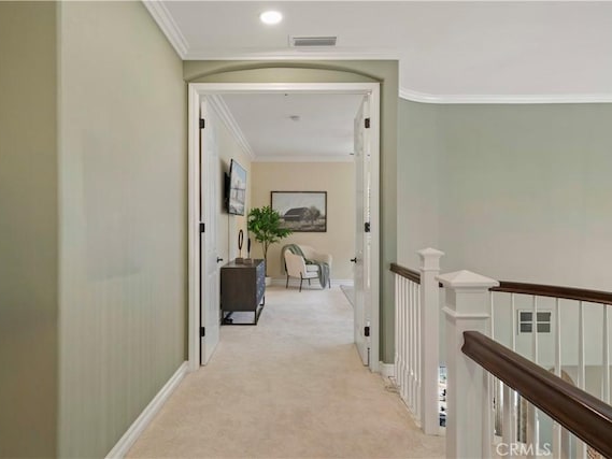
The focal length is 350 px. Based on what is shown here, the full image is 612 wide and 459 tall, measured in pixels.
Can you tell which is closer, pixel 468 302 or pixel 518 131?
pixel 468 302

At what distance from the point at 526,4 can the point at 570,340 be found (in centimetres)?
355

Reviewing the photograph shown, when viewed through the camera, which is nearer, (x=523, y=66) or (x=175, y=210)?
(x=175, y=210)

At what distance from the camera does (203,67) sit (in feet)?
9.20

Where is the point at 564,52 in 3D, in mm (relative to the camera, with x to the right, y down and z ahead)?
(2155, -1484, 3007)

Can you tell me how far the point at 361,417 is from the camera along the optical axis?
7.15ft

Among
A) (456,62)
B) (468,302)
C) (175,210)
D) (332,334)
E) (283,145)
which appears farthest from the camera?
(283,145)

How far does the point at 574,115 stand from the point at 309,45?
3.38 meters

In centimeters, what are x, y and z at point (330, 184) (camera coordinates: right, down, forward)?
(50, -94, 729)

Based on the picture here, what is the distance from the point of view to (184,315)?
2798 mm

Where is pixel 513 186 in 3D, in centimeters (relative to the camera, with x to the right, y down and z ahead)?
(240, -50, 415)

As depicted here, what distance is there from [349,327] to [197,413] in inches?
91.6

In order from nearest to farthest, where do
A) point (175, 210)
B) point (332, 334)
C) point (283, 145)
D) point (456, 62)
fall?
point (175, 210) → point (456, 62) → point (332, 334) → point (283, 145)

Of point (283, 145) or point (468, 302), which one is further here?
point (283, 145)

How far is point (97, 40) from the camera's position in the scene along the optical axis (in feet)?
5.01

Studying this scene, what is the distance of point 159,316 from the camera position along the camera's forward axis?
229cm

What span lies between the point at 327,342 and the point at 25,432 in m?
2.69

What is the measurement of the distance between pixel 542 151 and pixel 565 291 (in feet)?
8.88

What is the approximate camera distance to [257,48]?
9.01 feet

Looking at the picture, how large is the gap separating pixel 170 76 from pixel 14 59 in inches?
53.0

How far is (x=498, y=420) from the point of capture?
129 inches

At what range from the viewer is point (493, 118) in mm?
4117

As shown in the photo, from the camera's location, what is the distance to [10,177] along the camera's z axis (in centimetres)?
128
